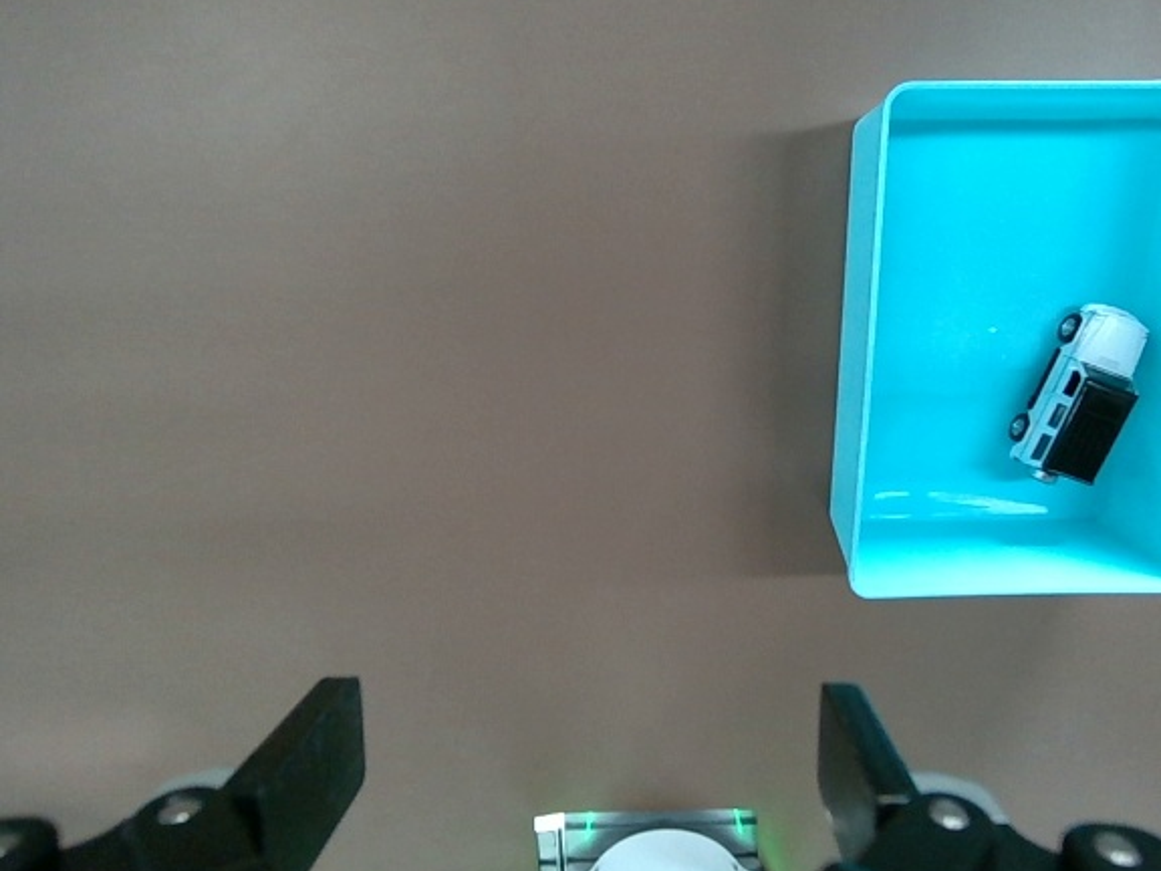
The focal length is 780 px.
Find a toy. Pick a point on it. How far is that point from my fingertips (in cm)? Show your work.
Where the fingertips would meet: at (598, 700), depth ≈ 16.4 cm
Toy: at (1063, 434), depth ≈ 54.5 cm
Forward = object depth - fingertip depth = 54.5 - 16.4 = 38.1 cm
Right of the fingertips ≈ 30.2 cm
Down from the fingertips ≈ -4.7 cm
Straight-line distance = √(forward² + right² + down²) = √(38.1² + 30.2² + (-4.7)²) = 48.8 cm
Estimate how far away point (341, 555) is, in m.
0.617
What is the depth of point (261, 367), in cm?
57.4
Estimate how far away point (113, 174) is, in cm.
53.4
